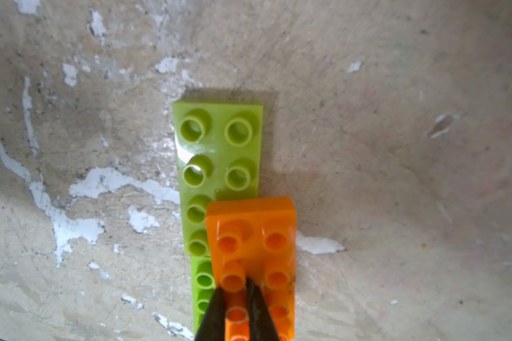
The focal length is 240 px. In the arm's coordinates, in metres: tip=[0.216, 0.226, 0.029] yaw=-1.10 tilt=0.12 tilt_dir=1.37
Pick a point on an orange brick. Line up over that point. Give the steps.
Orange brick: pixel (251, 226)
Going straight down, the gripper lands at: (235, 301)
Error right in the picture ≈ 0.005 m
Error up in the picture ≈ 0.031 m
Picture right, in the arm's axes = (cos(yaw), sin(yaw)) = (cos(-1.10), sin(-1.10)) = (0.454, -0.891)
Picture up, in the arm's axes = (-sin(yaw), cos(yaw)) = (0.891, 0.454)
Move = error right · picture right + error up · picture up = 0.005 · (0.454, -0.891) + 0.031 · (0.891, 0.454) = (0.030, 0.010) m
New position = tip + move = (0.216, 0.226) + (0.030, 0.010) = (0.246, 0.236) m
Distance to move = √(0.030² + 0.010²) = 0.032 m
Lined up before moving (within 0.02 m)? 0.032 ≥ 0.02, so no
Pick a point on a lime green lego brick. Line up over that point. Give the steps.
Lime green lego brick: pixel (218, 130)
Going straight down, the gripper lands at: (235, 301)
Error right in the picture ≈ -0.008 m
Error up in the picture ≈ 0.062 m
Picture right, in the arm's axes = (cos(yaw), sin(yaw)) = (cos(-1.10), sin(-1.10)) = (0.454, -0.891)
Picture up, in the arm's axes = (-sin(yaw), cos(yaw)) = (0.891, 0.454)
Move = error right · picture right + error up · picture up = -0.008 · (0.454, -0.891) + 0.062 · (0.891, 0.454) = (0.052, 0.035) m
New position = tip + move = (0.216, 0.226) + (0.052, 0.035) = (0.268, 0.261) m
Distance to move = √(0.052² + 0.035²) = 0.063 m
Lined up before moving (within 0.02 m)? 0.063 ≥ 0.02, so no
